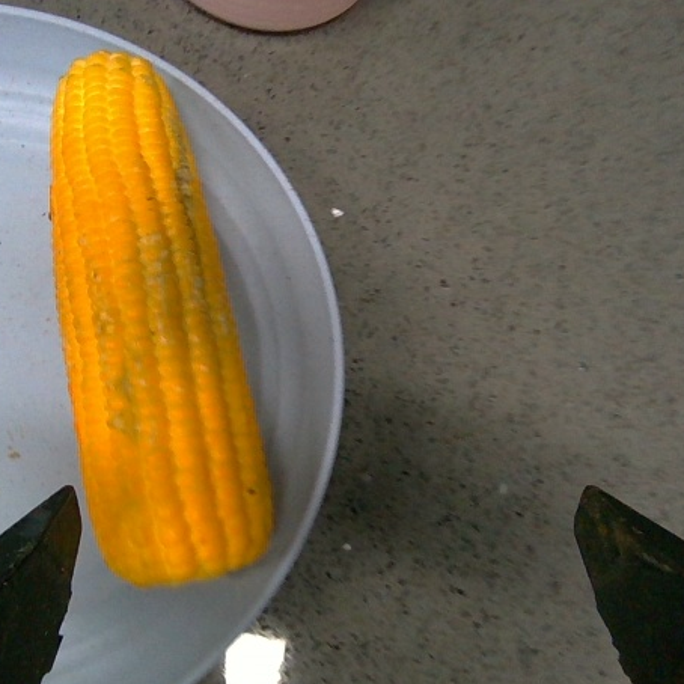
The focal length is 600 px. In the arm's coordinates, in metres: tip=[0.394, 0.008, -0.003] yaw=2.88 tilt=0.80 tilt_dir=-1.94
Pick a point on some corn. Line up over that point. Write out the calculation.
Corn: pixel (167, 431)
Going straight down, the gripper lands at: (270, 512)
Offset right in the image: about -0.027 m
Offset up in the image: about 0.019 m
Image right, in the arm's axes = (cos(yaw), sin(yaw)) = (cos(2.88), sin(2.88)) = (-0.966, 0.259)
Image up, in the arm's axes = (-sin(yaw), cos(yaw)) = (-0.259, -0.966)
Move = offset right * image right + offset up * image up = -0.027 * (-0.966, 0.259) + 0.019 * (-0.259, -0.966) = (0.021, -0.025) m
Target = tip + move = (0.394, 0.008) + (0.021, -0.025) = (0.415, -0.017) m
Distance to move = sqrt(0.021^2 + (-0.025)^2) = 0.033 m
Lined up to begin with (within 0.02 m)? 0.033 >= 0.02, so no
